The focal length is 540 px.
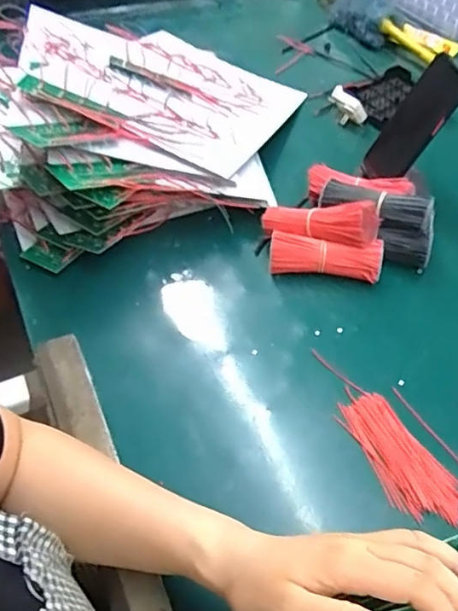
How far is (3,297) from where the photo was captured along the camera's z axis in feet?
4.435

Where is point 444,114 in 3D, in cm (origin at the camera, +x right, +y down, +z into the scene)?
(24.3, -19.8, 63.6)

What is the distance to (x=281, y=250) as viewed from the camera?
60.4cm

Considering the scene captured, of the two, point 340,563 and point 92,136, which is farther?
point 92,136

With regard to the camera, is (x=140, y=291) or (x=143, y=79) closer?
(x=140, y=291)

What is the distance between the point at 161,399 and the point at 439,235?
375 mm

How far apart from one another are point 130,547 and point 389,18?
0.927 meters

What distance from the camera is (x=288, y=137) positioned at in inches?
31.30

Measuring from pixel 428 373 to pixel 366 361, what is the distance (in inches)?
2.44

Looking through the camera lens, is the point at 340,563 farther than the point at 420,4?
No

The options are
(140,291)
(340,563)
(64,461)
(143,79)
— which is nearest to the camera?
(340,563)

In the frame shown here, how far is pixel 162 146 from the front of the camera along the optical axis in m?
0.654

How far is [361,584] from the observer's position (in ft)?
0.795

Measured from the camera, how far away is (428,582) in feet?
0.775

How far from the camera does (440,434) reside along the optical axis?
1.507 ft

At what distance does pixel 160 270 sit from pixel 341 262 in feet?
0.634

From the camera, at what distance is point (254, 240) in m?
0.644

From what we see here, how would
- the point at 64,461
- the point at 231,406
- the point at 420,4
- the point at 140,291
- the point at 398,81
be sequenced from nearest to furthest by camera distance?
the point at 64,461 < the point at 231,406 < the point at 140,291 < the point at 398,81 < the point at 420,4

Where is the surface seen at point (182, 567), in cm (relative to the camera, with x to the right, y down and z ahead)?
(-2.8, 15.8, 30.3)

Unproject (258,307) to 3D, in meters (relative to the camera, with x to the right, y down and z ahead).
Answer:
(0.034, 0.010, 0.573)

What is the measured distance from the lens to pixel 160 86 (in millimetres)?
753

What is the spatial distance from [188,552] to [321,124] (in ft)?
2.191
